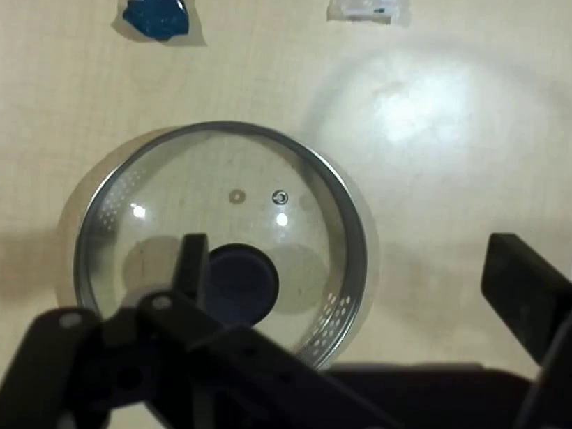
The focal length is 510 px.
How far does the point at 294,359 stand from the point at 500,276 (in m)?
0.09

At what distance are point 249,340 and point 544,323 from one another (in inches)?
3.22

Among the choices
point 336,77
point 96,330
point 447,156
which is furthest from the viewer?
point 447,156

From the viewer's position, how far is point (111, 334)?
0.359ft

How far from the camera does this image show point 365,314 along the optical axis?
1.389ft

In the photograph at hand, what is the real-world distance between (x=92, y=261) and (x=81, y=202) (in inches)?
1.73

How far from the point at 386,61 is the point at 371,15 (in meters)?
0.04

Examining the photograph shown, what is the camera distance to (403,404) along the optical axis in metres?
0.09

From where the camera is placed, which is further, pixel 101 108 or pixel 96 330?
pixel 101 108

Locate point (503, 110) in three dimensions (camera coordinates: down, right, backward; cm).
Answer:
(-8.4, 17.5, -42.3)

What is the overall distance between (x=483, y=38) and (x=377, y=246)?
0.602 feet

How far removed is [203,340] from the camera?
0.311 feet

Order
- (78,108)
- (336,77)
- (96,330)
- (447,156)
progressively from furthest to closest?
(447,156) → (336,77) → (78,108) → (96,330)

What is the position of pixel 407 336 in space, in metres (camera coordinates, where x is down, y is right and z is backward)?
(0.101, 0.100, -0.435)

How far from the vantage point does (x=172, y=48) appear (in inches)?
14.08

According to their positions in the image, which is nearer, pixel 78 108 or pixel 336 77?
pixel 78 108

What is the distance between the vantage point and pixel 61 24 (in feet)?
1.11

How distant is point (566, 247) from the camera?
45.5 centimetres

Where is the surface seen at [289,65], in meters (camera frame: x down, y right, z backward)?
(-0.111, 0.002, -0.379)

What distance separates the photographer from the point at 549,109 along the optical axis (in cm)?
43.2

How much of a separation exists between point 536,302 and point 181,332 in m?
0.09

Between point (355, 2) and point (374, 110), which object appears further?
point (374, 110)

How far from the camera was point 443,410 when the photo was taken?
0.09m
